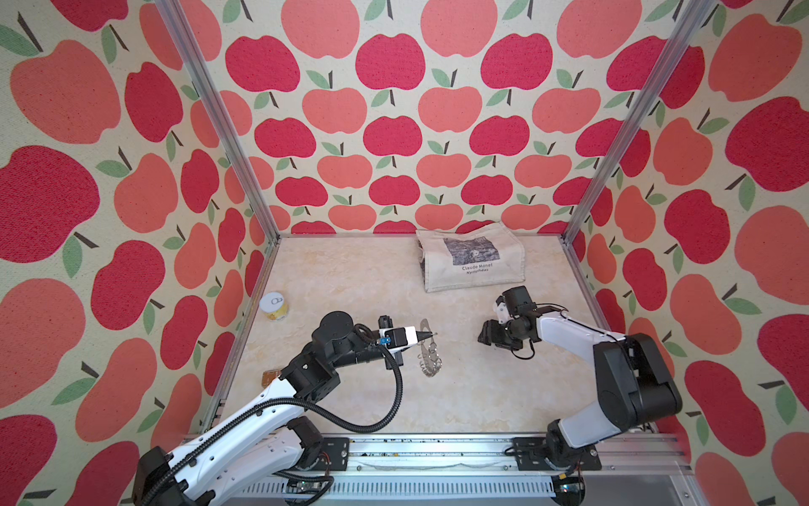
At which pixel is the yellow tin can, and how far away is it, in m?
(274, 304), 0.971 m
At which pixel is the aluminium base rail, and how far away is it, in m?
(366, 454), 0.766 m
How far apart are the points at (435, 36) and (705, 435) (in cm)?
114.0
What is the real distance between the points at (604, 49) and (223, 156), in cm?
112.1
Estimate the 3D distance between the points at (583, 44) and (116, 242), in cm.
115.9
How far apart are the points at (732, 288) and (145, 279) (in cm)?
122.9
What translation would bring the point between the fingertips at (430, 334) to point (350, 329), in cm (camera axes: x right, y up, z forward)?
-14.4, 3.3, -11.6
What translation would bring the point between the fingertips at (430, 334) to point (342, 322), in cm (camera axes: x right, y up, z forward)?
-16.1, 4.3, -10.6
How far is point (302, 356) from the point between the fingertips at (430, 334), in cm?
25.2
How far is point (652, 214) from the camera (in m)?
0.840
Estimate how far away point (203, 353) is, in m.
0.849
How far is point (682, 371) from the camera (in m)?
0.745
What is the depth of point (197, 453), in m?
0.428
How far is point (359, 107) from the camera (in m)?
0.920
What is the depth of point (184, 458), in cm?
42.0
